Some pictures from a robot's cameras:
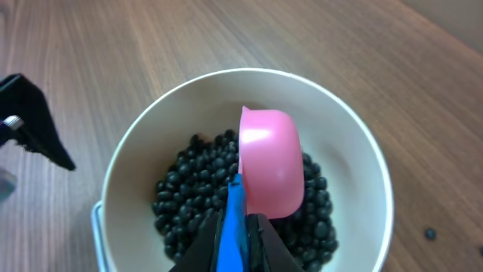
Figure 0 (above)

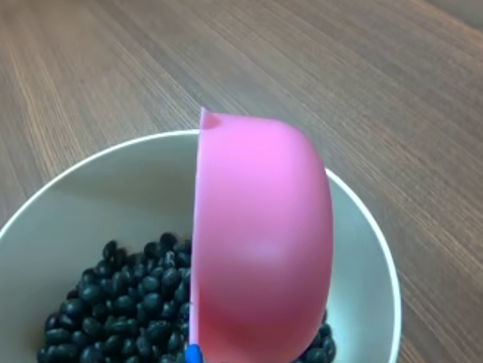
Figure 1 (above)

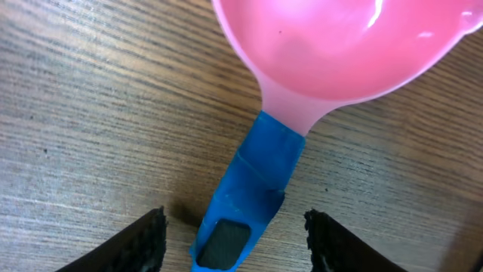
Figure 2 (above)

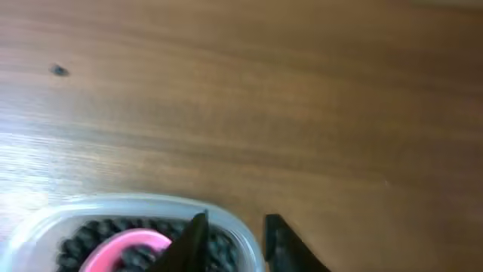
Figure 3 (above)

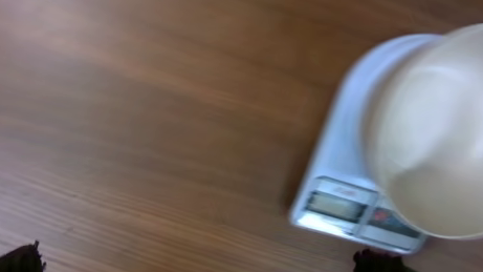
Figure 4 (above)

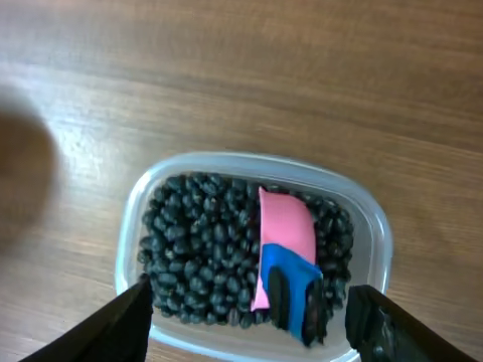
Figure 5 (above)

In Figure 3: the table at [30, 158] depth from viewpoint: 231 mm
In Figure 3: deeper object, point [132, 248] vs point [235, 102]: point [235, 102]
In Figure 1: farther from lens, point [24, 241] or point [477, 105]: point [477, 105]
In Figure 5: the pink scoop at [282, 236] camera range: 187 mm
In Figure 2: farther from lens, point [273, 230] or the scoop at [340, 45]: point [273, 230]
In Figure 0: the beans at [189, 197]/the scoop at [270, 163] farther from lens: the beans
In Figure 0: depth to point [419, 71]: 290 mm
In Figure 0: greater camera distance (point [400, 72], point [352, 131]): point [400, 72]
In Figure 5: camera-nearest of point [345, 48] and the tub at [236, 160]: the tub at [236, 160]
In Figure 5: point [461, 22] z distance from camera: 247 mm
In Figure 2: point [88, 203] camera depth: 99 mm
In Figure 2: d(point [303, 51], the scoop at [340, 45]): 15 mm
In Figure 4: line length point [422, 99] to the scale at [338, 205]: 129 mm
